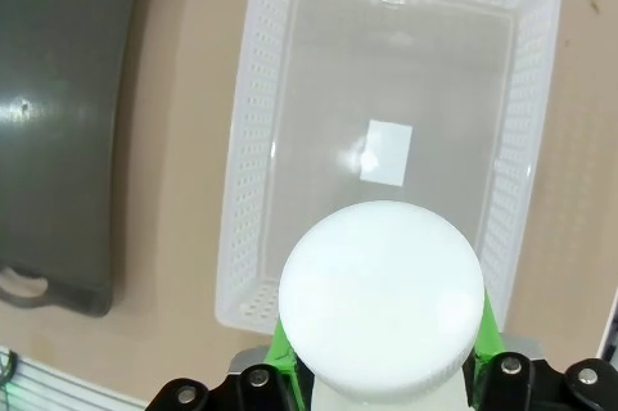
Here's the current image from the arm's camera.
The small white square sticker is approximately four centimetres in width.
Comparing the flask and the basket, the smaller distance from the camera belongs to the flask.
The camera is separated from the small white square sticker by thirty-eight centimetres.
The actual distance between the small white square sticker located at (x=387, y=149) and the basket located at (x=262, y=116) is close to ten centimetres.
